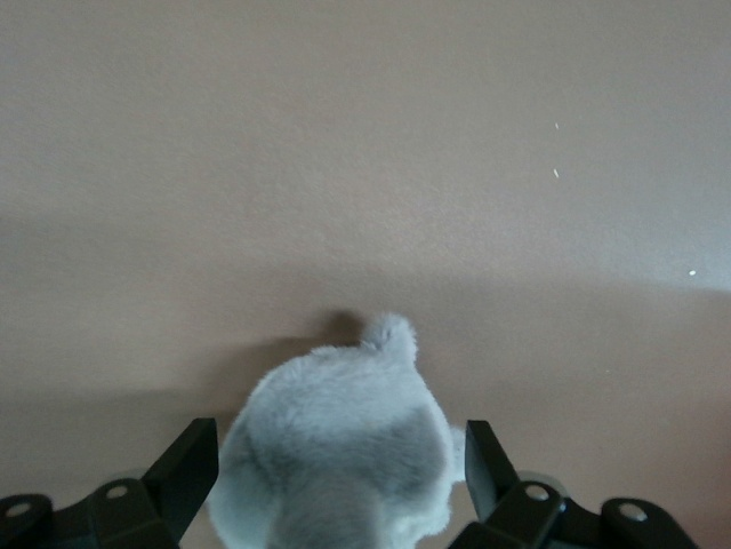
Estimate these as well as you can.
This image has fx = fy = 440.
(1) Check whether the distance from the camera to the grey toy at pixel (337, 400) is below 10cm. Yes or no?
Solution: no
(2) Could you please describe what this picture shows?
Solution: A fuzzy, light grey plush object sits between two black gripper fingers, against a plain brownish surface with a few tiny white specks.
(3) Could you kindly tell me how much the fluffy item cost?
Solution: I'm sorry, but the photo can't tell me its price.
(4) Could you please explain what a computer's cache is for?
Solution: A cache keeps frequently used data close at hand so that it can be reached more quickly.
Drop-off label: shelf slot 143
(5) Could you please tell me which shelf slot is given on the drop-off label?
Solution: Slot 143.
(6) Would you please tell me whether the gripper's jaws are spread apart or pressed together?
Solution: The jaws are spread apart.
